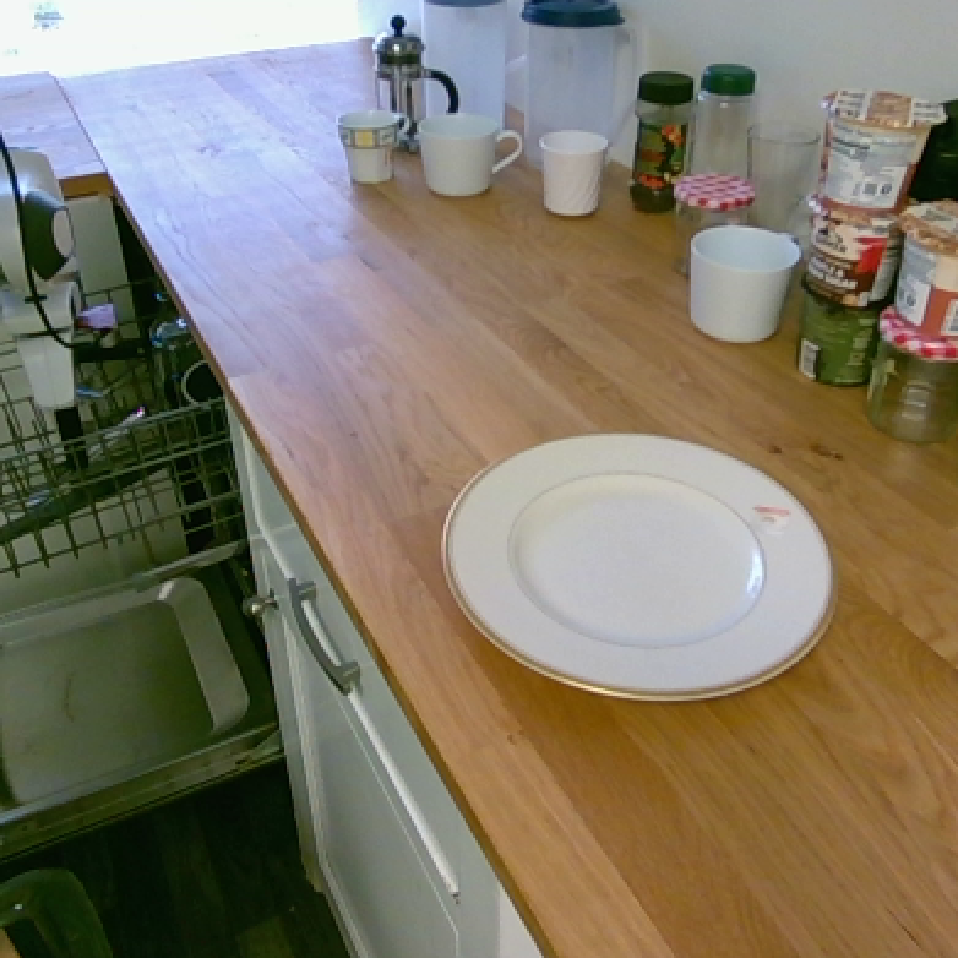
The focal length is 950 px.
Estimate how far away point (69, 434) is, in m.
1.064
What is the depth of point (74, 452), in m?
1.075
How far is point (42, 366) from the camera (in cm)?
95.5
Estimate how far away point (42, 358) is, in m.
0.954
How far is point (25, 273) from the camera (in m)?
0.895
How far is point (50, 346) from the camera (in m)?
0.957
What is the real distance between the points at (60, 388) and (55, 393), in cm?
0.7
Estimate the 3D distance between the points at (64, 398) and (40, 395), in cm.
2.3
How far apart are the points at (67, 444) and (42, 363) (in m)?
0.145
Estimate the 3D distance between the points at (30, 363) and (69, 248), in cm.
12.2
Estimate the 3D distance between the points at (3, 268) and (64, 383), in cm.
13.5
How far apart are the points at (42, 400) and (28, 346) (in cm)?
5.6
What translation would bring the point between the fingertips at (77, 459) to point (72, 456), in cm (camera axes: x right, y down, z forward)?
0.1, -0.4, -1.4
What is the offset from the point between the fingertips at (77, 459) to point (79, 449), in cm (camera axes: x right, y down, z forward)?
0.9, -1.2, -1.5
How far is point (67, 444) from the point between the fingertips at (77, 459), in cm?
2.9
